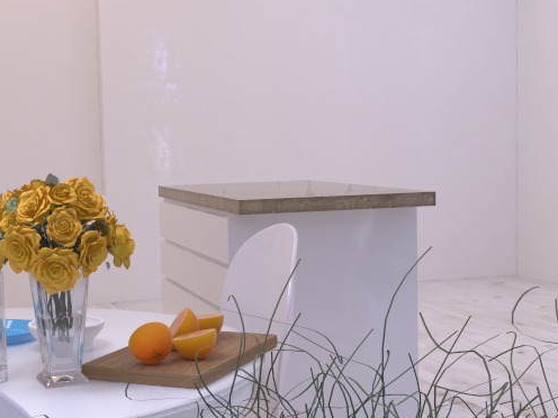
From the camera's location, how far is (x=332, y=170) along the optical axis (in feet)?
22.3

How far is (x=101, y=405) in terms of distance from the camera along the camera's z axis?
1.49 metres

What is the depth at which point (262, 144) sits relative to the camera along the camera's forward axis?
6622 millimetres

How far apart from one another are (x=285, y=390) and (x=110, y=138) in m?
3.41

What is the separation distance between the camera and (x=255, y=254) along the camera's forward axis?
7.33 feet

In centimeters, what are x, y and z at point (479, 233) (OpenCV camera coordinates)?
(142, 17, 719)

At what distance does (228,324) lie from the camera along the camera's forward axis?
229 centimetres

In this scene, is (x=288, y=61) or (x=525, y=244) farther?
(x=525, y=244)

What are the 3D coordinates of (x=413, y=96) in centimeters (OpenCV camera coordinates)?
(92, -78, 696)

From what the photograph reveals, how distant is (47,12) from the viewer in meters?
6.25

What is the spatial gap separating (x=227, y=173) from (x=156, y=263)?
0.75 m

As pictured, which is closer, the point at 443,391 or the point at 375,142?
the point at 443,391

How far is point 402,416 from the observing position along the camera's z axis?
3.38 meters

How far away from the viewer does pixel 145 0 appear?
631 cm

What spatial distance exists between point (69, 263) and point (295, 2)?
5309 mm

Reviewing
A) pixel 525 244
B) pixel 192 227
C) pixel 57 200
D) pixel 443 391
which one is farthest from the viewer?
pixel 525 244

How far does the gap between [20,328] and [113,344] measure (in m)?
0.26

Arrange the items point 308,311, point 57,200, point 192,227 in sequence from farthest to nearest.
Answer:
point 192,227
point 308,311
point 57,200

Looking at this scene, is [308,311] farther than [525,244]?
No

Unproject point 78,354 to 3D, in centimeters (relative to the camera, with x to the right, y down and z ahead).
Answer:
(-33, 24, 162)

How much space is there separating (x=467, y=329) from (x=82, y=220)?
12.9ft

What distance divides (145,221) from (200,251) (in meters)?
2.97

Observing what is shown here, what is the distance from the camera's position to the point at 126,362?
5.49 ft
